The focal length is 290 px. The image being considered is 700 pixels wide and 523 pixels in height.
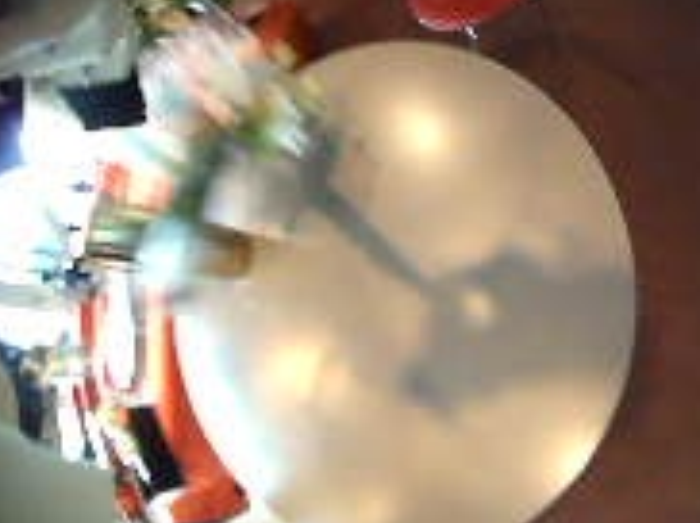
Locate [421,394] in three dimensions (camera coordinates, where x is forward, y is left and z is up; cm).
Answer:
(32.6, -8.1, -16.4)

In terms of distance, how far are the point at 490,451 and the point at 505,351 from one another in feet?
0.403

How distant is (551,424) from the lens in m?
0.232

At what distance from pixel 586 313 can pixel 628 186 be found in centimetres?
96.5

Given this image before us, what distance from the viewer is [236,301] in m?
0.558

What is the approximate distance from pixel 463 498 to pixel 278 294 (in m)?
0.407

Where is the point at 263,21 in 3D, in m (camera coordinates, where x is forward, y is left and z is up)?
(1.434, 0.608, 1.431)

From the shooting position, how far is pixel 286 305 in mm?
478

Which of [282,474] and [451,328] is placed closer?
[451,328]

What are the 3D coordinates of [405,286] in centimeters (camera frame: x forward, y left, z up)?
(35.9, -6.9, -3.2)

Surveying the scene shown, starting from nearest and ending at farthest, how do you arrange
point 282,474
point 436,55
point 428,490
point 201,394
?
1. point 428,490
2. point 436,55
3. point 282,474
4. point 201,394

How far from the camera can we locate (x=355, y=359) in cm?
38.7

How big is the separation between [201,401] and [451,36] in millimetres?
1864

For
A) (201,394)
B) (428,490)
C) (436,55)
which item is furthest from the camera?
(201,394)

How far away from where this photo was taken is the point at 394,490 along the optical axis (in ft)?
1.069

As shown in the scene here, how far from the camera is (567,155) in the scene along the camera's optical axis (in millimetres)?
255

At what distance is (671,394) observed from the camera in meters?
0.534

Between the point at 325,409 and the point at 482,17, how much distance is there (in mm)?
1132

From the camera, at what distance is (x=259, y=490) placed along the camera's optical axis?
1.584 ft

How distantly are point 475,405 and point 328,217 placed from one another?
1.089 feet

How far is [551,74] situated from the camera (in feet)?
3.019

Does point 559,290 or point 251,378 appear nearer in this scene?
point 559,290

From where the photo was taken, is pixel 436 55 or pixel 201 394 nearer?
pixel 436 55
